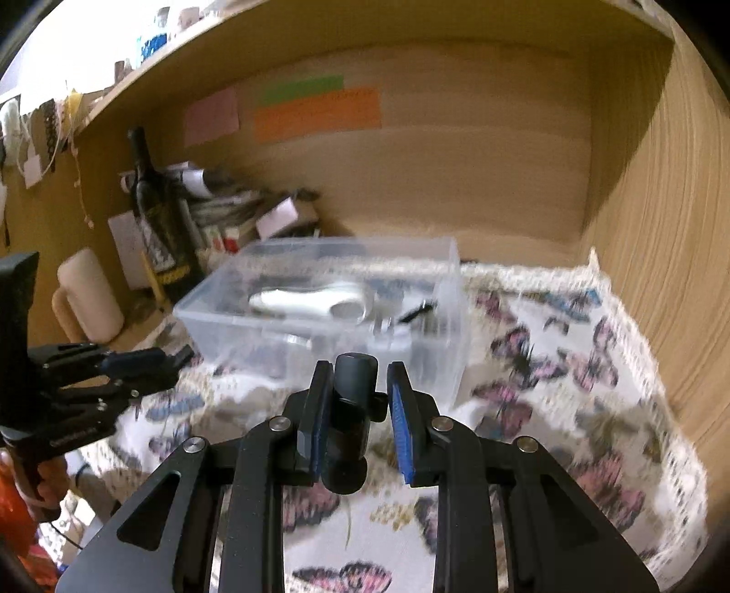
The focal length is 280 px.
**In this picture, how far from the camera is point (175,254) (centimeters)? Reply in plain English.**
The camera is 34.7cm from point (175,254).

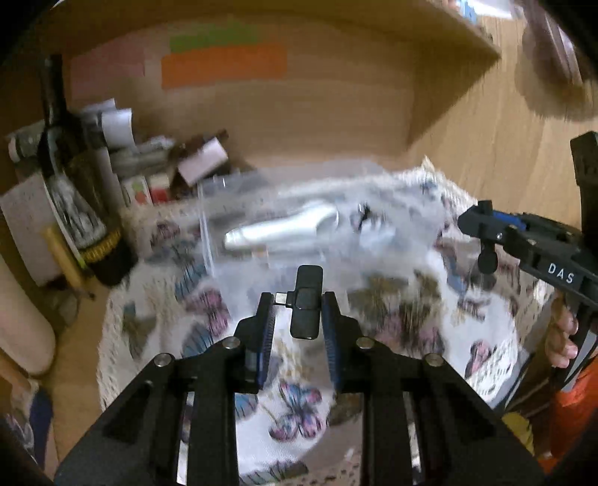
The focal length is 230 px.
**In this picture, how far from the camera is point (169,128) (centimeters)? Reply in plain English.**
The camera is 30.5cm from point (169,128).

